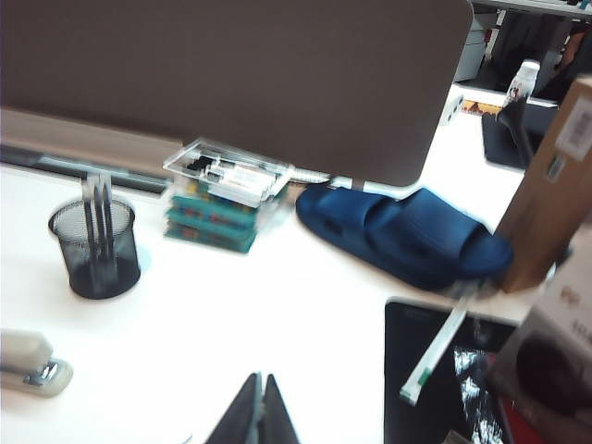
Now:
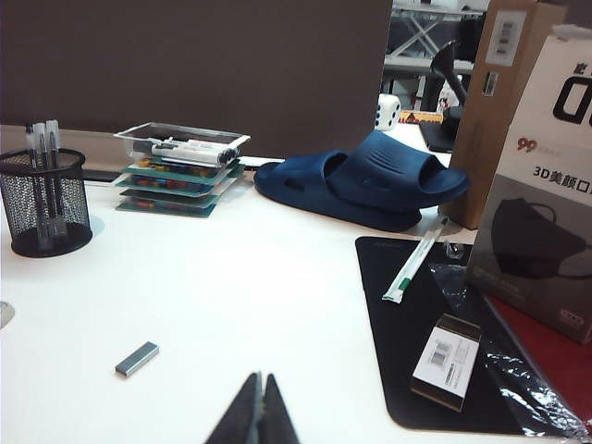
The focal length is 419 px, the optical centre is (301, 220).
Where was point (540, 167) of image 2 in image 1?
[579, 321]
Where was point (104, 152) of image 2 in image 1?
[155, 154]
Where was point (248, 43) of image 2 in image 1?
[305, 62]
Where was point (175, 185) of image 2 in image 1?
[219, 219]
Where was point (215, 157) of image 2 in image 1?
[258, 197]
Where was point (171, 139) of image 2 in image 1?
[217, 162]
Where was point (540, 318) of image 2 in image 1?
[547, 443]
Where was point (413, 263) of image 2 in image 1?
[438, 346]
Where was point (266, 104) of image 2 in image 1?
[318, 123]
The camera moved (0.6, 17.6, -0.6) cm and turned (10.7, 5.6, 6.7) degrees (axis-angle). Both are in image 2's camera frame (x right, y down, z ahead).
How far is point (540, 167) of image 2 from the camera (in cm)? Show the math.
Same point in image 1: (579, 321)
Lens distortion: small
Without the rotation = (579, 321) rotated by (-10.7, -5.6, -6.7) degrees = (551, 368)
Parallax in y = 368 - 167 = 201 px
Pixels from centre = 368 - 220 = 148 px
Depth = (focal length · move down - pixels from centre · move ahead) / parallax = (419 · 17.6 - 148 · (-0.6)) / 201 = (7374.4 - (-88.8)) / 201 = 7463.2 / 201 = 37.1 cm
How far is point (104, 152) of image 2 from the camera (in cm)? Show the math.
Same point in image 1: (155, 154)
Lens distortion: small
Without the rotation = (155, 154) rotated by (-10.7, -5.6, -6.7) degrees = (106, 252)
Parallax in y = 252 - 152 = 100 px
Pixels from centre = 252 - 220 = 32 px
Depth = (focal length · move down - pixels from centre · move ahead) / parallax = (419 · 17.6 - 32 · (-0.6)) / 100 = (7374.4 - (-19.2)) / 100 = 7393.6 / 100 = 73.9 cm
